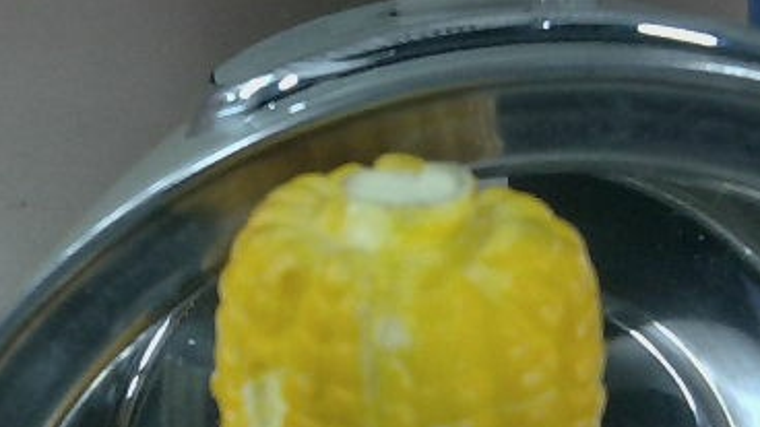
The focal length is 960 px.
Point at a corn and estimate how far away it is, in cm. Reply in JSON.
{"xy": [407, 378], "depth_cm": 11.7}
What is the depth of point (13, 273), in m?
0.279
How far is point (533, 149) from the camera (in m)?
0.147
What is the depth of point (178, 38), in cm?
26.9
